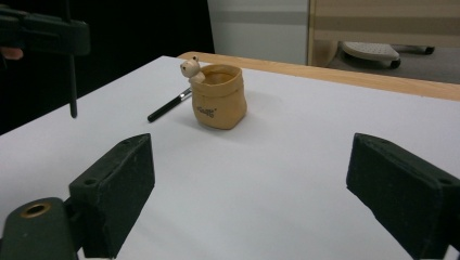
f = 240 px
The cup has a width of 80 millimetres.
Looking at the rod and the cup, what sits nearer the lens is the rod.
